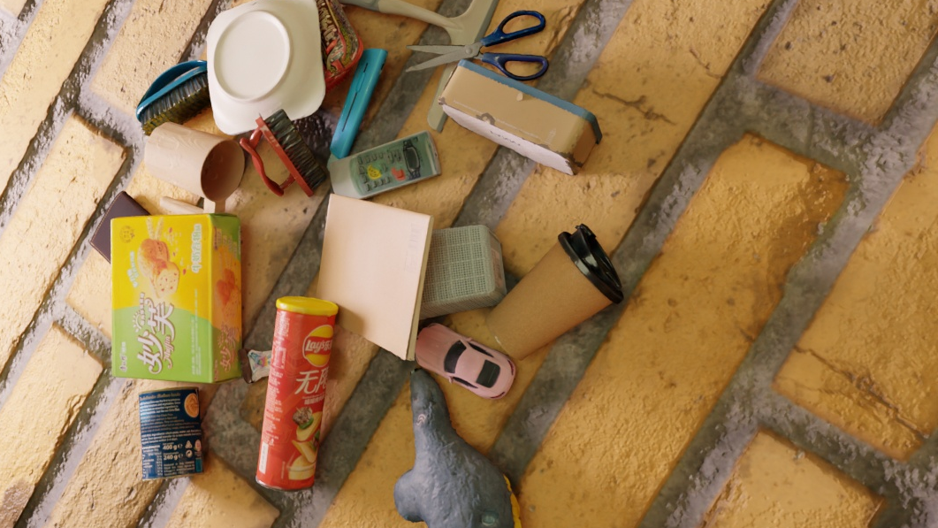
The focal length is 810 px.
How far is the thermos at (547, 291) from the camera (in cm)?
85.0
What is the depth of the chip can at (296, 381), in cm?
93.6
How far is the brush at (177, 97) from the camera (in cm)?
110.8
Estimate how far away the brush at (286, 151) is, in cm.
97.3
